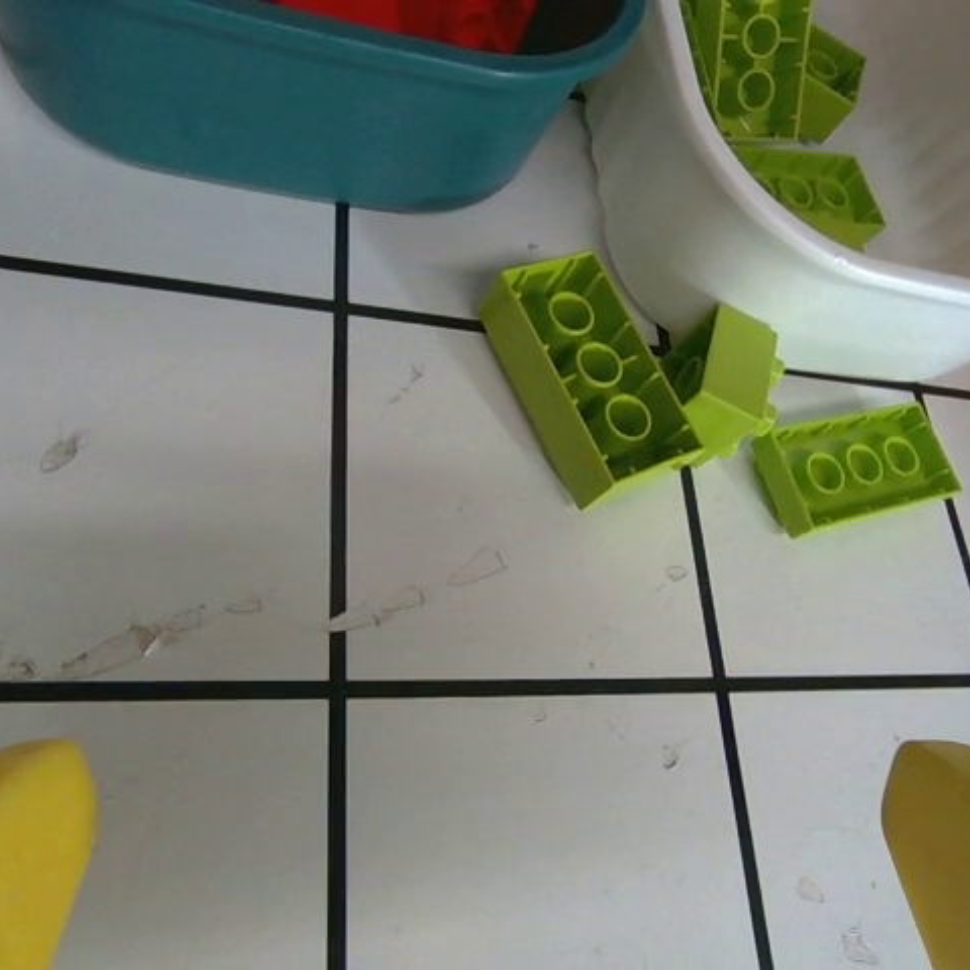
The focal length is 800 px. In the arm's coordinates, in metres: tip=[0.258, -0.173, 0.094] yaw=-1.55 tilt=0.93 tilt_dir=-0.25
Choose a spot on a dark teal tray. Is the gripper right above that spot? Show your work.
Dark teal tray: at (243, 91)
Spot straight below the gripper: (342, 809)
Error right in the image: about -0.042 m
Error up in the image: about 0.145 m
Image right, in the arm's axes = (cos(yaw), sin(yaw)) = (cos(-1.55), sin(-1.55)) = (0.021, -1.000)
Image up, in the arm's axes = (-sin(yaw), cos(yaw)) = (1.000, 0.021)
Move = error right * image right + error up * image up = -0.042 * (0.021, -1.000) + 0.145 * (1.000, 0.021) = (0.144, 0.045) m
Target = tip + move = (0.258, -0.173) + (0.144, 0.045) = (0.402, -0.128) m
Distance to move = sqrt(0.144^2 + 0.045^2) = 0.151 m
Lined up (within 0.02 m)? 0.151 >= 0.02, so no
